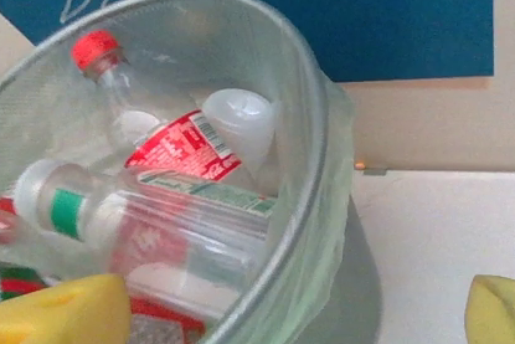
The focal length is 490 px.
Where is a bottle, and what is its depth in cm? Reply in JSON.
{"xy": [160, 128], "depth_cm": 28.6}
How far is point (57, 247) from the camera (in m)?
0.271
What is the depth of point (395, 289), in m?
0.440
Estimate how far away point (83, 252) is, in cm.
26.3
